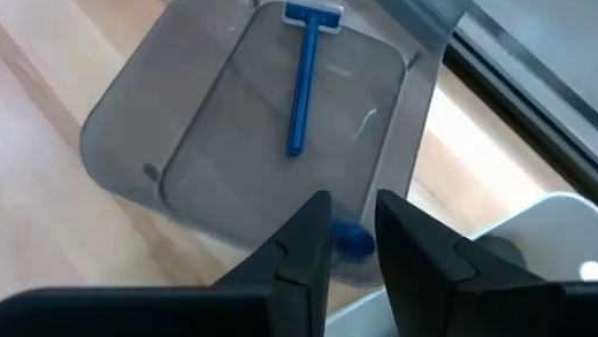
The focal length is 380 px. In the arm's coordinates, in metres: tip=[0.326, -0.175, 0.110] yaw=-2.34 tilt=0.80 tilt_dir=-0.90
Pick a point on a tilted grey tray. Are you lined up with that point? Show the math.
Tilted grey tray: pixel (270, 115)
Going straight down, the gripper lands at: (314, 264)
Error right in the picture: about -0.031 m
Error up in the picture: about 0.092 m
Picture right, in the arm's axes = (cos(yaw), sin(yaw)) = (cos(-2.34), sin(-2.34)) = (-0.696, -0.718)
Picture up, in the arm's axes = (-sin(yaw), cos(yaw)) = (0.718, -0.696)
Move = error right * picture right + error up * picture up = -0.031 * (-0.696, -0.718) + 0.092 * (0.718, -0.696) = (0.088, -0.042) m
Goal = tip + move = (0.326, -0.175) + (0.088, -0.042) = (0.414, -0.217) m
Length of the move = sqrt(0.088^2 + (-0.042)^2) = 0.098 m
Lined up (within 0.02 m)? 0.098 >= 0.02, so no
